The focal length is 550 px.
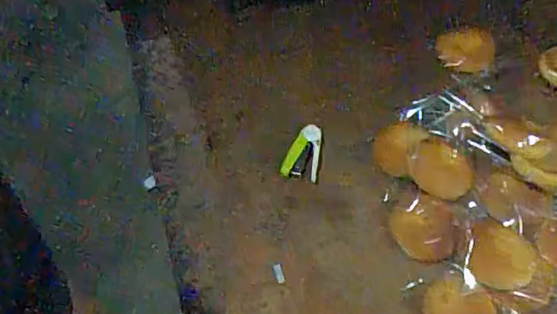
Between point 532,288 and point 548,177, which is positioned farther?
point 548,177

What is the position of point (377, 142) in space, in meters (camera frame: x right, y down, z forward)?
(0.147, -0.022, 0.818)

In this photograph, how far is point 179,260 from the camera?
699mm

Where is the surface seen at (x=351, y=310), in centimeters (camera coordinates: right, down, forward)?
(9.4, 19.6, 70.2)

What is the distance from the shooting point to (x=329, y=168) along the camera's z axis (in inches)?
31.93

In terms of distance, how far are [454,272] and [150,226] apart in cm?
39.2

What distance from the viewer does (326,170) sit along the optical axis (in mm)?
798

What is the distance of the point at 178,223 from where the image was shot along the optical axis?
0.713 meters

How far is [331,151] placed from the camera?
0.829 meters

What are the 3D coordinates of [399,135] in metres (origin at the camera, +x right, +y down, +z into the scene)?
(0.178, -0.031, 0.807)

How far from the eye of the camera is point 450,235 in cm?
72.6

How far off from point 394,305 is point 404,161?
224 mm

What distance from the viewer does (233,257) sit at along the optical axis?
28.43 inches

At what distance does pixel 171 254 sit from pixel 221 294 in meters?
0.080

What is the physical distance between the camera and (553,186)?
753 millimetres

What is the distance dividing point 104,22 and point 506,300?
568 mm

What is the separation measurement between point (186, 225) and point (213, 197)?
56mm

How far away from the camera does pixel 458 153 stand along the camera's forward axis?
31.00 inches

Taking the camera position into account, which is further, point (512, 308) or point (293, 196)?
point (293, 196)

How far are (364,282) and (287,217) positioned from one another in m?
0.135

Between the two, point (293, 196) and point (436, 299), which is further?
point (293, 196)
